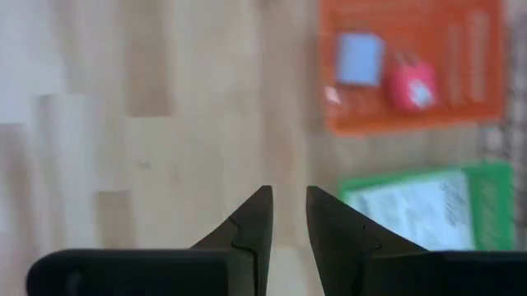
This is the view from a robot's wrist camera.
Operator check: the green bin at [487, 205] left or right of TCP?
right
Operator check: the white card left or right of TCP?
right
Operator check: the pale blue square left or right of TCP?
right
